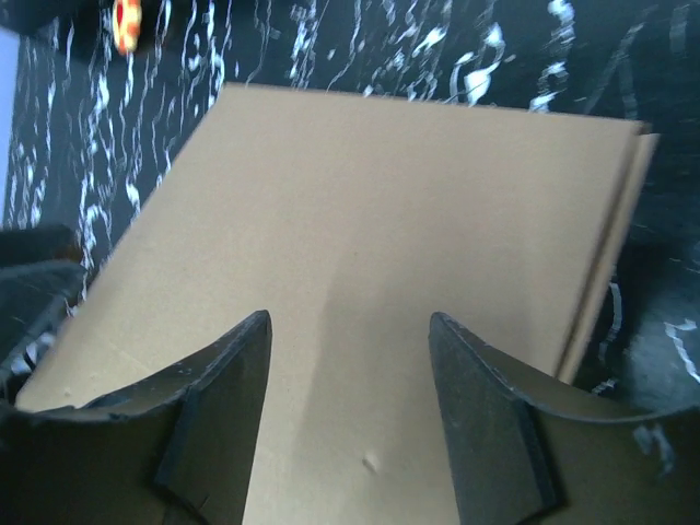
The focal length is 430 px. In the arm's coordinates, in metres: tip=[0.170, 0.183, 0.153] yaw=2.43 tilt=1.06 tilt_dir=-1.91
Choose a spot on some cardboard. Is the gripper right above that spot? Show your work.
Cardboard: pixel (353, 216)
Going straight down, the gripper lands at: (395, 319)
Offset right in the picture: about -0.028 m
Offset up in the picture: about 0.049 m
Picture right, in the arm's axes = (cos(yaw), sin(yaw)) = (cos(2.43), sin(2.43)) = (-0.757, 0.653)
Picture up, in the arm's axes = (-sin(yaw), cos(yaw)) = (-0.653, -0.757)
Move = offset right * picture right + offset up * picture up = -0.028 * (-0.757, 0.653) + 0.049 * (-0.653, -0.757) = (-0.011, -0.055) m
Target = tip + move = (0.170, 0.183) + (-0.011, -0.055) = (0.159, 0.128) m
Length of the move = sqrt((-0.011)^2 + (-0.055)^2) = 0.056 m
Lined up (within 0.02 m)? 0.056 >= 0.02, so no
